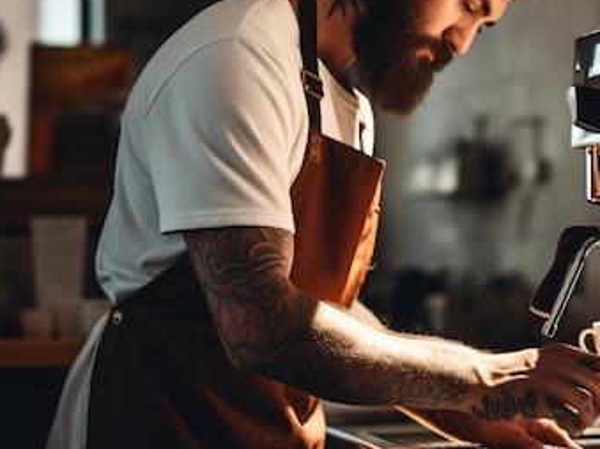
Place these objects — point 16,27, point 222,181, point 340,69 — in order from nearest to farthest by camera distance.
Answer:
point 222,181, point 340,69, point 16,27

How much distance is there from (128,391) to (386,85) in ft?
1.65

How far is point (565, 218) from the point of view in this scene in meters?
3.52

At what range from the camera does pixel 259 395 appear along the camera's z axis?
1.71 m

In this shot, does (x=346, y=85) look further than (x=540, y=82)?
No

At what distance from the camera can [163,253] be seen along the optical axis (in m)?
1.71

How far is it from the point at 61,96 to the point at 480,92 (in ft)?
4.10

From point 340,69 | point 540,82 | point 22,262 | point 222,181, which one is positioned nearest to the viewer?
point 222,181

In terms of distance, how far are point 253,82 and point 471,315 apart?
2.60 metres

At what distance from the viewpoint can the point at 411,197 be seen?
499 cm

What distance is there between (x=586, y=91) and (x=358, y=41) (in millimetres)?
316

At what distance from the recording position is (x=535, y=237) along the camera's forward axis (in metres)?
3.78

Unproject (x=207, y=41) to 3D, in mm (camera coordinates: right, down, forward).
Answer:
(-101, -202, 1618)

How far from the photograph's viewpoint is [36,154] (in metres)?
3.81

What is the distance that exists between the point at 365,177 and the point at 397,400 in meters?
0.32

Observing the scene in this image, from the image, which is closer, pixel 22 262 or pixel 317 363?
pixel 317 363

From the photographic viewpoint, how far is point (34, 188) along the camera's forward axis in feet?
10.3

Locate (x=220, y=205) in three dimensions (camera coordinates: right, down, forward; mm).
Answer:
(-84, -20, 1554)

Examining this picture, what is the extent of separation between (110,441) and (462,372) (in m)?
0.43

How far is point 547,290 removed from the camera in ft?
5.37

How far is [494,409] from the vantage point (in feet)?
5.22

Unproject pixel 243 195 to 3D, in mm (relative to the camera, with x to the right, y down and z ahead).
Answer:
(-60, -31, 1554)

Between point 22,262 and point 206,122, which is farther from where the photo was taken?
point 22,262
